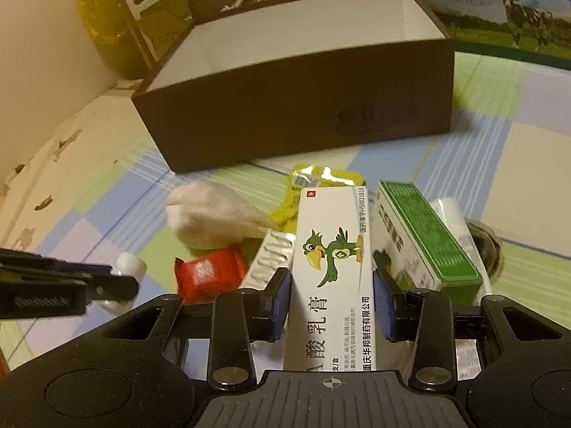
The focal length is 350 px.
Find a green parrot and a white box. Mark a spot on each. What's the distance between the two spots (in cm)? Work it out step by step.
Green parrot: pixel (338, 249), depth ~ 15.0 cm
White box: pixel (331, 335), depth ~ 12.5 cm
Difference across the image ~ 3.0 cm
Depth difference = 15.0 - 12.5 = 2.5 cm
Straight-line distance = sqrt(difference across the image**2 + depth difference**2) = sqrt(3.0**2 + 2.5**2) = 3.9 cm
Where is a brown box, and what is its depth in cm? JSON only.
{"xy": [354, 64], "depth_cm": 30.8}
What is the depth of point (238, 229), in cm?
28.4
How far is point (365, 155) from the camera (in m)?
0.370
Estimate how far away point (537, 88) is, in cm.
40.9
